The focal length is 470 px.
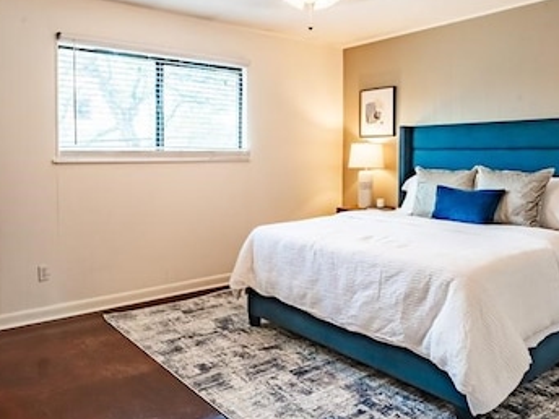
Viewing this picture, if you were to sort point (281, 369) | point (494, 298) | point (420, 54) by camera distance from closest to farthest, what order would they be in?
1. point (494, 298)
2. point (281, 369)
3. point (420, 54)

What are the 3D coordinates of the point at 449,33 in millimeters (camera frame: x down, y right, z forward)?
(-1605, 1491, 4451)

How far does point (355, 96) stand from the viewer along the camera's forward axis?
5.25m

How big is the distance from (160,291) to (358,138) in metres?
2.69

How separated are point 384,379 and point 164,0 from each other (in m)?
2.99

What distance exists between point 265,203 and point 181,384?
7.94 feet

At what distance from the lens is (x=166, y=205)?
3942 millimetres

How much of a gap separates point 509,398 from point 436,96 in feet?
9.12

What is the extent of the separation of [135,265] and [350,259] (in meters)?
1.90

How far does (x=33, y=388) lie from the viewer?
7.87 feet

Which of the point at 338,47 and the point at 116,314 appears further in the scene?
the point at 338,47

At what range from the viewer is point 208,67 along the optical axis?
13.6ft

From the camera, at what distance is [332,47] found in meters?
5.20

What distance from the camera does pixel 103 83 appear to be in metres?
3.45

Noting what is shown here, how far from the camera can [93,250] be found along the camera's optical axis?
11.6 feet

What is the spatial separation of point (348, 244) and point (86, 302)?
6.73 feet

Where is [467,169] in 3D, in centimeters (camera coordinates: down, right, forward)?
(-36, 155, 436)

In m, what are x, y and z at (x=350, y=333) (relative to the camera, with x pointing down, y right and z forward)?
(0.68, 0.36, 2.80)

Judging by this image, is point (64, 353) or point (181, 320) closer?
point (64, 353)

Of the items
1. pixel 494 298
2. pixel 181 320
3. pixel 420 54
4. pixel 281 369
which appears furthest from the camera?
pixel 420 54

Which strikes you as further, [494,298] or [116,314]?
[116,314]

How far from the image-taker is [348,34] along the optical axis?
15.8 ft

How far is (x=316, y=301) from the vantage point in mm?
2907
